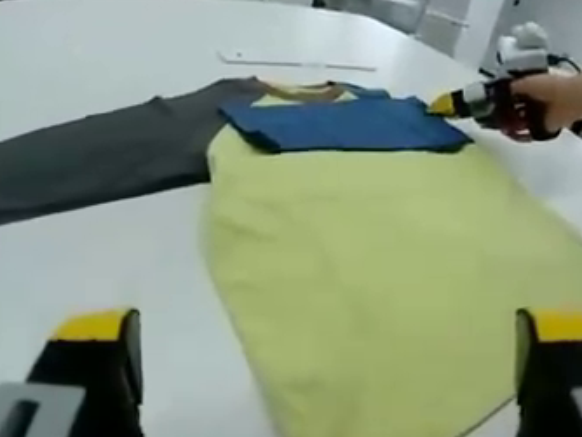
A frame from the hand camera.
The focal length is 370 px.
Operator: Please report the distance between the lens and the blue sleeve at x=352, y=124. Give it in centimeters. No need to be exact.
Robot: 40
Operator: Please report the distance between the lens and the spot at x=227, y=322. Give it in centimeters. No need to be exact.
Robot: 20
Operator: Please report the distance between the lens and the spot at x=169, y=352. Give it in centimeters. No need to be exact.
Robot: 18
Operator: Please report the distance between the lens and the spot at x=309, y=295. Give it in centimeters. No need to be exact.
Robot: 22
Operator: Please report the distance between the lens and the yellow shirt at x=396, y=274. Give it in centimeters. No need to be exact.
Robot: 25
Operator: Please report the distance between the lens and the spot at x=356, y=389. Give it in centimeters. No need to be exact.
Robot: 18
